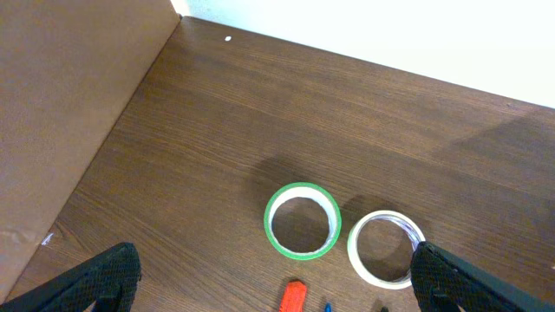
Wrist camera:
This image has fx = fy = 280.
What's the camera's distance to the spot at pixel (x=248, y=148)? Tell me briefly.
Estimated at 0.421 m.
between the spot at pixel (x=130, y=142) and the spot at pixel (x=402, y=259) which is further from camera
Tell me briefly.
The spot at pixel (x=130, y=142), by depth.
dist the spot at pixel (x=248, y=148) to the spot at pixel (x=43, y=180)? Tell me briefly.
Just about 0.272 m.
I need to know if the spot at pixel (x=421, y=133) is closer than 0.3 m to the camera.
No.
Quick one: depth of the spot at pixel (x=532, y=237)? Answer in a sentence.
I'd estimate 0.358 m.
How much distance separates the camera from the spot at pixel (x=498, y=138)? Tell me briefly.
0.409 m from the camera.
